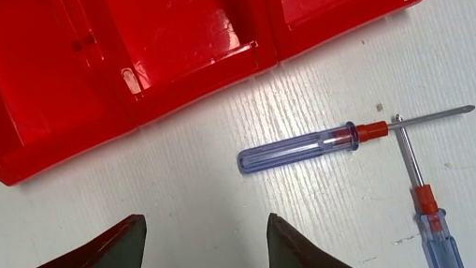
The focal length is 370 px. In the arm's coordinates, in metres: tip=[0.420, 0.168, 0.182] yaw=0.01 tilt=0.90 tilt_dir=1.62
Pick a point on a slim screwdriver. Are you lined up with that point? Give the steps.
Slim screwdriver: at (310, 145)
Spot straight below the gripper: (223, 204)
Gap right in the picture: about 0.069 m
Gap up in the picture: about 0.049 m
Picture right, in the arm's axes = (cos(yaw), sin(yaw)) = (cos(0.01), sin(0.01)) = (1.000, 0.010)
Picture up, in the arm's axes = (-sin(yaw), cos(yaw)) = (-0.010, 1.000)
Move = gap right * picture right + gap up * picture up = 0.069 * (1.000, 0.010) + 0.049 * (-0.010, 1.000) = (0.069, 0.050) m
New position = tip + move = (0.420, 0.168) + (0.069, 0.050) = (0.489, 0.218) m
Length of the move = sqrt(0.069^2 + 0.050^2) = 0.085 m
Lined up (within 0.02 m)? 0.085 >= 0.02, so no
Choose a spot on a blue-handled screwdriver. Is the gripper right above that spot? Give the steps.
Blue-handled screwdriver: at (439, 245)
Spot straight below the gripper: (223, 204)
Gap right in the picture: about 0.177 m
Gap up in the picture: about -0.031 m
Picture right, in the arm's axes = (cos(yaw), sin(yaw)) = (cos(0.01), sin(0.01)) = (1.000, 0.010)
Picture up, in the arm's axes = (-sin(yaw), cos(yaw)) = (-0.010, 1.000)
Move = gap right * picture right + gap up * picture up = 0.177 * (1.000, 0.010) + (-0.031) * (-0.010, 1.000) = (0.177, -0.029) m
New position = tip + move = (0.420, 0.168) + (0.177, -0.029) = (0.597, 0.139) m
Length of the move = sqrt(0.177^2 + (-0.029)^2) = 0.179 m
Lined up (within 0.02 m)? 0.179 >= 0.02, so no
